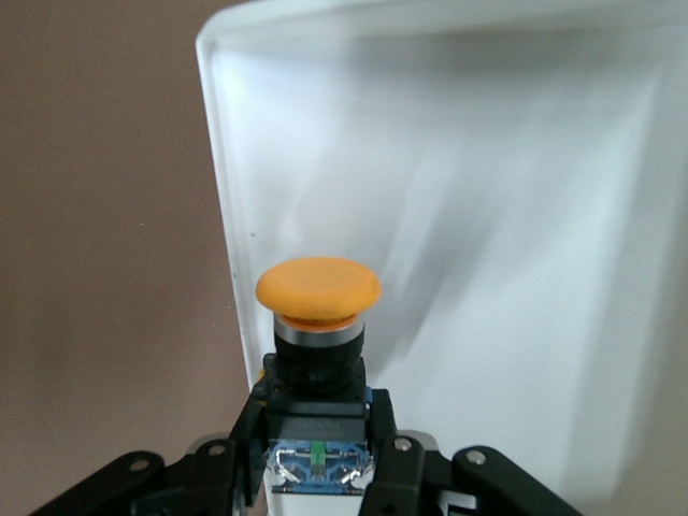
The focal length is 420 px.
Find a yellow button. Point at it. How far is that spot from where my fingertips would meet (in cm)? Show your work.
Where the fingertips would meet: at (319, 411), depth ≈ 16.4 cm
Yellow button: at (320, 290), depth ≈ 13.6 cm
Ahead = object depth − fingertip depth = 13.6 − 16.4 = -2.8 cm
Right of the fingertips ≈ 0.2 cm
Down from the fingertips ≈ -5.0 cm
Total distance = √(ahead² + right² + down²) = √((-2.8)² + 0.2² + (-5.0)²) = 5.7 cm
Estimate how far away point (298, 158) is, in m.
0.240
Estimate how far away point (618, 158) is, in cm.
23.7
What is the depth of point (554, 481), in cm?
30.9
